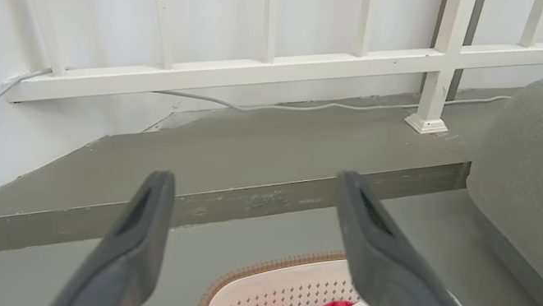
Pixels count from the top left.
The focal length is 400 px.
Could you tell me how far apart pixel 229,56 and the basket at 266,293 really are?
Just about 64.9cm.
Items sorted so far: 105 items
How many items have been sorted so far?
So far, 105 items have been sorted.
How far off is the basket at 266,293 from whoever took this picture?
The basket at 266,293 sits about 51.3cm away.
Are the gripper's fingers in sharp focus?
No, the gripper's fingers look a bit blurry.
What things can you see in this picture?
white railing, cable, wall, grey ledge, basket, grey rounded object, gripper fingers
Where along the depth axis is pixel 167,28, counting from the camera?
The camera is 68.3cm from pixel 167,28.
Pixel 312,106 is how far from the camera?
101.7cm or so.
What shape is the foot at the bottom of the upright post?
square and flared
